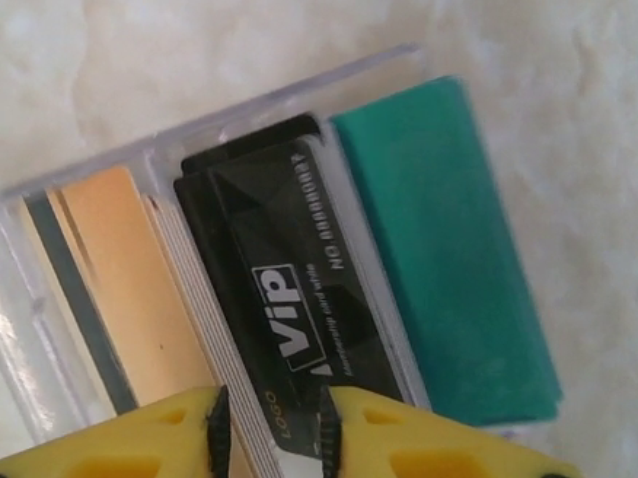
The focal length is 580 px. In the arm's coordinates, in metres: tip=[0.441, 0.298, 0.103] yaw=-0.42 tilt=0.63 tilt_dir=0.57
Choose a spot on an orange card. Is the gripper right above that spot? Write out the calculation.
Orange card: pixel (128, 280)
Where the gripper would land: (221, 373)
Offset right in the image ~ -0.018 m
Offset up in the image ~ 0.019 m
Image right, in the arm's axes = (cos(yaw), sin(yaw)) = (cos(-0.42), sin(-0.42)) = (0.913, -0.408)
Image up, in the arm's axes = (-sin(yaw), cos(yaw)) = (0.408, 0.913)
Move = offset right * image right + offset up * image up = -0.018 * (0.913, -0.408) + 0.019 * (0.408, 0.913) = (-0.009, 0.025) m
Goal = tip + move = (0.441, 0.298) + (-0.009, 0.025) = (0.432, 0.323) m
Length of the move = sqrt((-0.009)**2 + 0.025**2) = 0.027 m
Lined up (within 0.02 m)? 0.027 >= 0.02, so no
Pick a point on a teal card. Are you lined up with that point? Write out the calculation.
Teal card: pixel (442, 251)
Where the gripper would land: (221, 373)
Offset right in the image ~ 0.051 m
Offset up in the image ~ 0.025 m
Image right, in the arm's axes = (cos(yaw), sin(yaw)) = (cos(-0.42), sin(-0.42)) = (0.913, -0.408)
Image up, in the arm's axes = (-sin(yaw), cos(yaw)) = (0.408, 0.913)
Move = offset right * image right + offset up * image up = 0.051 * (0.913, -0.408) + 0.025 * (0.408, 0.913) = (0.057, 0.002) m
Goal = tip + move = (0.441, 0.298) + (0.057, 0.002) = (0.498, 0.300) m
Length of the move = sqrt(0.057**2 + 0.002**2) = 0.057 m
Lined up (within 0.02 m)? 0.057 >= 0.02, so no
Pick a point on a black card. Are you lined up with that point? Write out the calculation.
Black card: pixel (281, 265)
Where the gripper would land: (221, 373)
Offset right in the image ~ 0.018 m
Offset up in the image ~ 0.022 m
Image right, in the arm's axes = (cos(yaw), sin(yaw)) = (cos(-0.42), sin(-0.42)) = (0.913, -0.408)
Image up, in the arm's axes = (-sin(yaw), cos(yaw)) = (0.408, 0.913)
Move = offset right * image right + offset up * image up = 0.018 * (0.913, -0.408) + 0.022 * (0.408, 0.913) = (0.025, 0.013) m
Goal = tip + move = (0.441, 0.298) + (0.025, 0.013) = (0.466, 0.311) m
Length of the move = sqrt(0.025**2 + 0.013**2) = 0.028 m
Lined up (within 0.02 m)? 0.028 >= 0.02, so no
